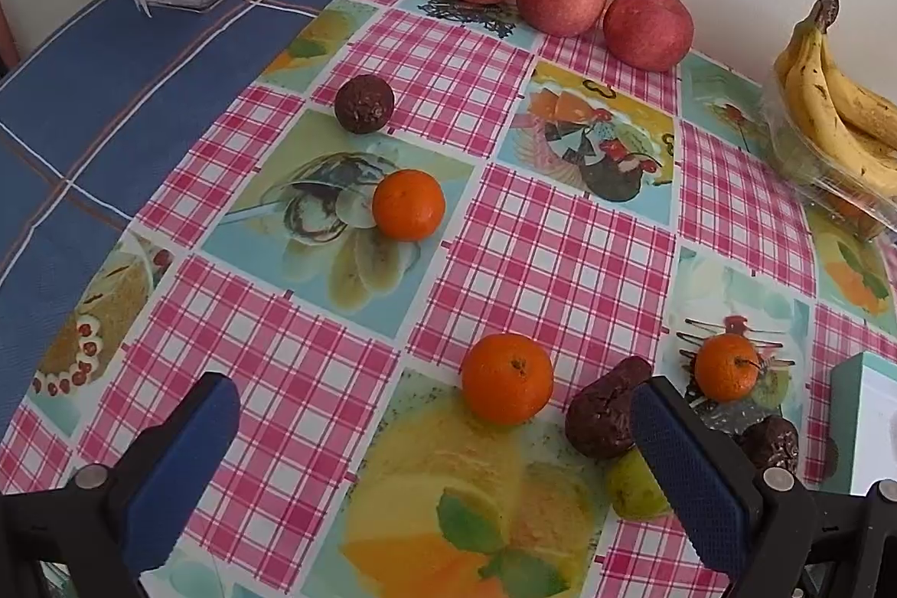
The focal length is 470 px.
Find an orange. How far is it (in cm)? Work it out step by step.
Pixel: (505, 370)
Opposite edges: (461, 379), (552, 379)
Apparent size = 552 - 461 = 91 px
Physical size: about 3.7 cm
Distance from the camera = focal length * physical size / apparent size = 470 * 3.7 / 91 = 19.1 cm
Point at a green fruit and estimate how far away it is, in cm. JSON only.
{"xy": [637, 495], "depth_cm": 15.5}
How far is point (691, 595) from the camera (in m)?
0.150
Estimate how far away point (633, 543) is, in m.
0.167
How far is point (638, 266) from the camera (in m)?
0.244
